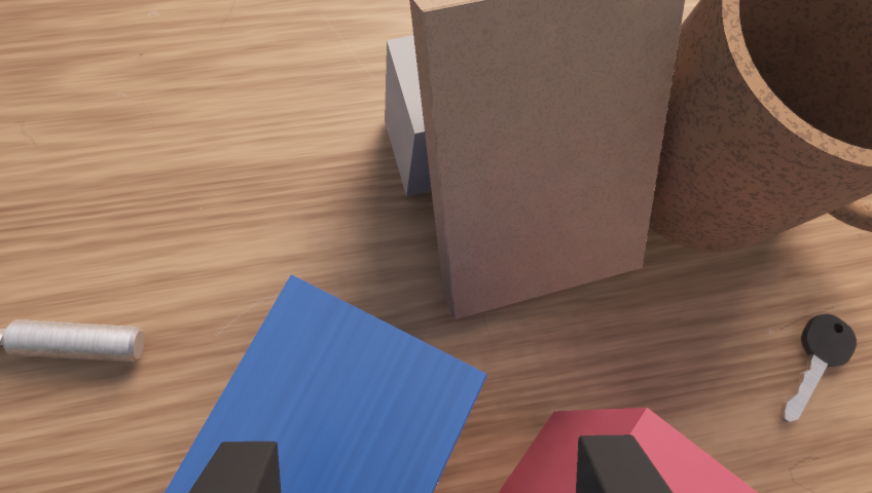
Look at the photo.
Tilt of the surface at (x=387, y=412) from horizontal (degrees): 0
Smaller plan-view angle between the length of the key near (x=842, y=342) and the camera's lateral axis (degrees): 53
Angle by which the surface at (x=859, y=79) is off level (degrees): 89
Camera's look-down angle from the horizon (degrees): 74
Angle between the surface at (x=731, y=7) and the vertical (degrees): 90
